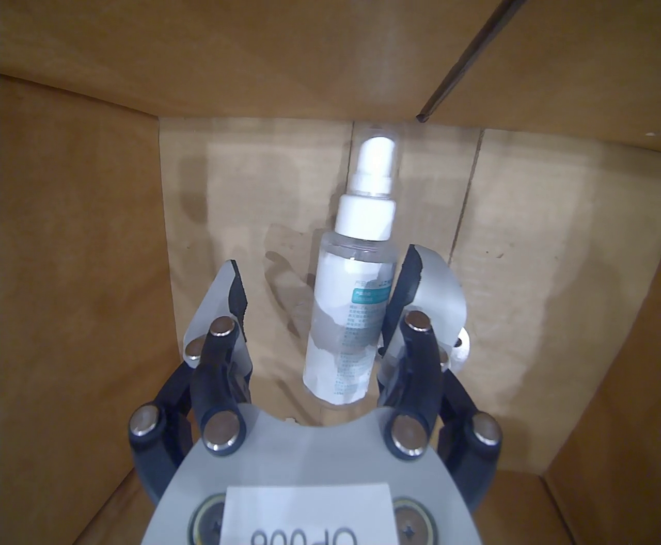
Q: what's the gap in depth from point <516, 146> to point <533, 366>
In centimeters, please.
A: 3.0
Q: what's the gap in depth from point <533, 171> to point <530, 400>
In centimeters, please.
A: 3.4
Q: what's the gap in depth from point <537, 203> to point <519, 382>
In centimeters, please.
A: 2.8
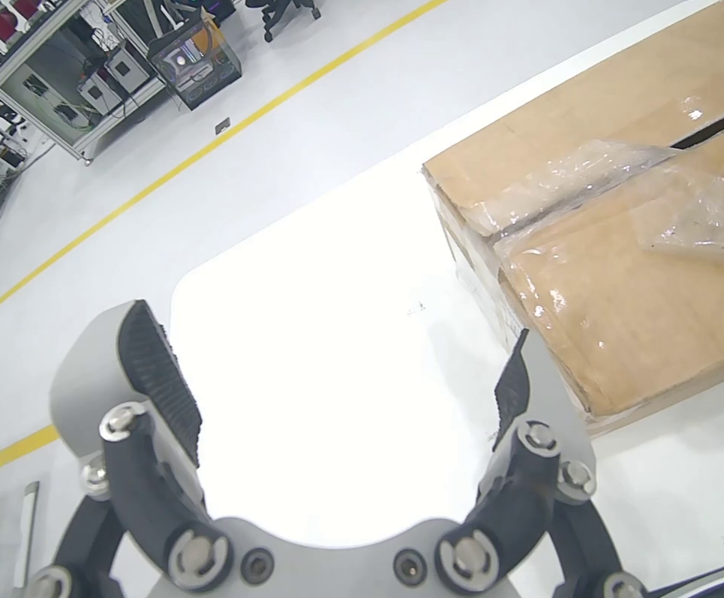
Q: what's the gap in depth from the box located at <650, 238> to point <675, 3>
In centimeters, please.
A: 115.1
Q: what's the gap in depth from point <256, 103> to point <79, 201>
In centimeters, please.
A: 42.5
Q: what's the gap in depth from point <0, 416> to point <58, 67>
In centimeters, please.
A: 88.5
